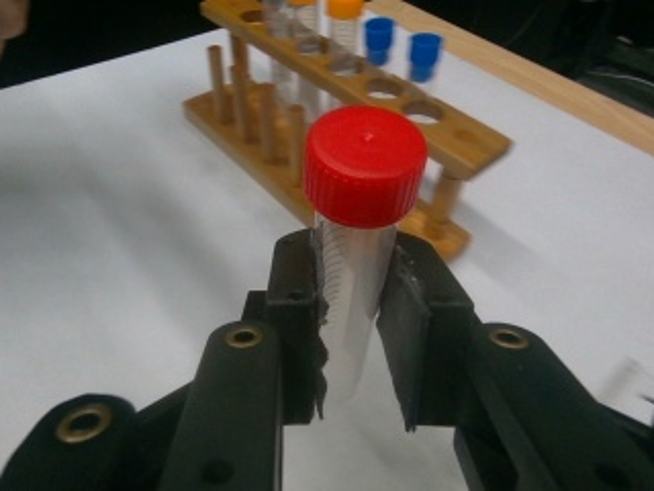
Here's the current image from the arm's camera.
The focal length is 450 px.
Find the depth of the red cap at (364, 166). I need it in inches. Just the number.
2.3
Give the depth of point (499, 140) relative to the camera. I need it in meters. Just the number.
0.225
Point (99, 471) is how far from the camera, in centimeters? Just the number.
4.8
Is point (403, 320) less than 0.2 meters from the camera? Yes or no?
Yes
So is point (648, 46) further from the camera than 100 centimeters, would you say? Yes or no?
Yes
